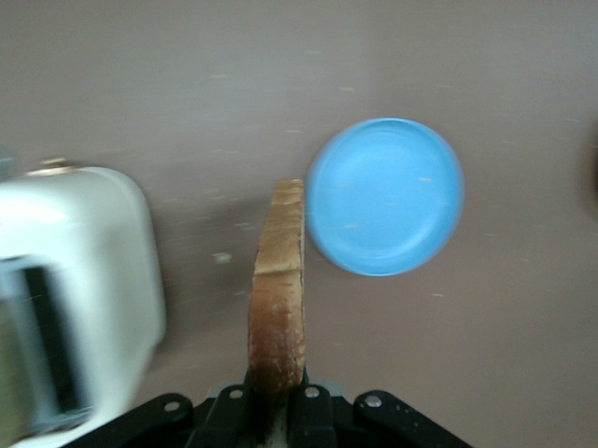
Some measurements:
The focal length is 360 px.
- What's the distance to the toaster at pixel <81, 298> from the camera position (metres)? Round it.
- I'd say 0.27 m.
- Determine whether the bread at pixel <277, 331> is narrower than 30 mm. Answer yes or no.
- Yes.
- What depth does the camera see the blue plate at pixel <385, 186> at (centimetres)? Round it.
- It's about 46 cm away.
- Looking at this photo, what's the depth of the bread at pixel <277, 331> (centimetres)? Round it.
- Estimated at 11 cm.
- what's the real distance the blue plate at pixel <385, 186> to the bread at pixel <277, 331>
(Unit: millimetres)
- Roughly 382 mm.
